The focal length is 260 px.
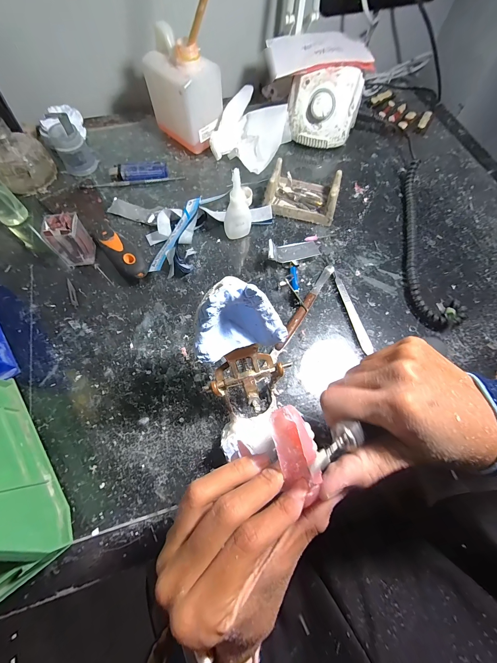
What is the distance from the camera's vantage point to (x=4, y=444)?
0.221 m

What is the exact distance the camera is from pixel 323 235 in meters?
0.360

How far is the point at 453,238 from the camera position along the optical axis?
14.27 inches

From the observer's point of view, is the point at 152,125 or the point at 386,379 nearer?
the point at 386,379

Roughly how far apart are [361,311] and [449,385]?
17.3 centimetres

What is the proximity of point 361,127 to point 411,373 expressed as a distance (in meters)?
0.496

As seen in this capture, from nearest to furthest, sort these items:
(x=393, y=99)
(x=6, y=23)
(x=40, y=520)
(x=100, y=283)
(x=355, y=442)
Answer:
(x=355, y=442)
(x=40, y=520)
(x=100, y=283)
(x=6, y=23)
(x=393, y=99)

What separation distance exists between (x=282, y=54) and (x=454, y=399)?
50.0cm

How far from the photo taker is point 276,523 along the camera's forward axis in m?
0.135

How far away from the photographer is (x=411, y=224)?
1.170ft

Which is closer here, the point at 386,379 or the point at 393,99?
the point at 386,379

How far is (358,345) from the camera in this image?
0.298 meters

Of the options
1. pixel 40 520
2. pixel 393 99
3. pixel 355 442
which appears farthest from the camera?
pixel 393 99

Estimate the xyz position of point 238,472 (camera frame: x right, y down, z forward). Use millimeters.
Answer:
(-6, 82, 153)

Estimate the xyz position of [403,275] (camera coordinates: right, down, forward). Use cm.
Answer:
(19.7, -7.1, 33.5)

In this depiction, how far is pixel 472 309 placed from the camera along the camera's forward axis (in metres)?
0.318

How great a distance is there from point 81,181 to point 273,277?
0.319 meters

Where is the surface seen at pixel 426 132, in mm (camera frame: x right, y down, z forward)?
(307, -343, 456)

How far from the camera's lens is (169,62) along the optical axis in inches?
13.41

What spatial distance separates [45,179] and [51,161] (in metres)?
0.026

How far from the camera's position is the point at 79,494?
24.0cm

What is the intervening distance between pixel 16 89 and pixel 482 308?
729mm

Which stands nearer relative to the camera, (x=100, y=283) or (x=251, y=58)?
(x=100, y=283)
